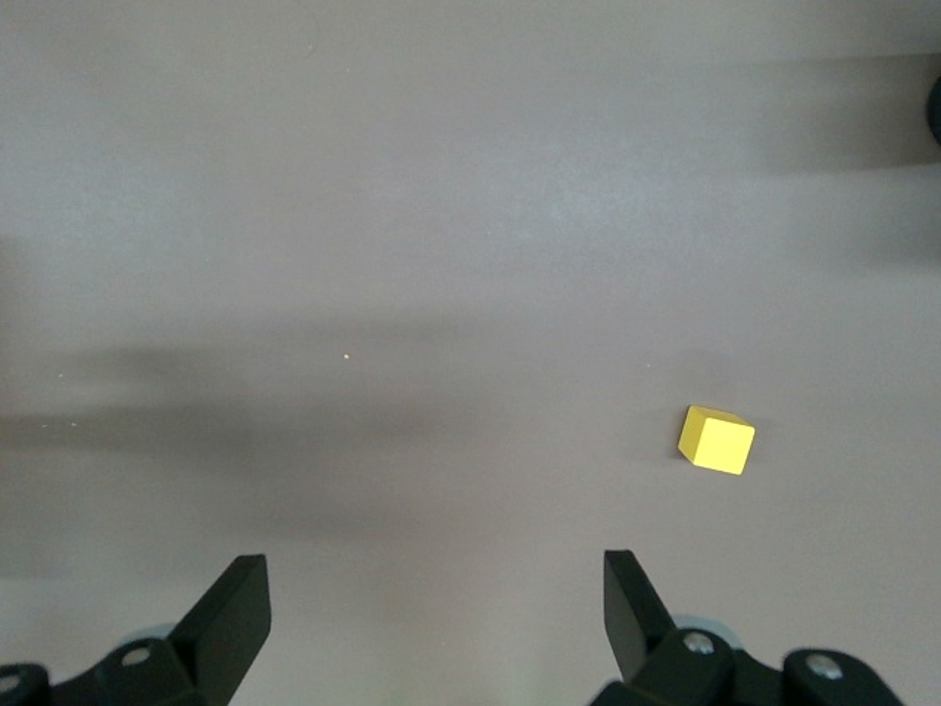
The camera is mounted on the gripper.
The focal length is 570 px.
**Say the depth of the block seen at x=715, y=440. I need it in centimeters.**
54.7 cm

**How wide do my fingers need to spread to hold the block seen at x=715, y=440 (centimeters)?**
6.5 cm

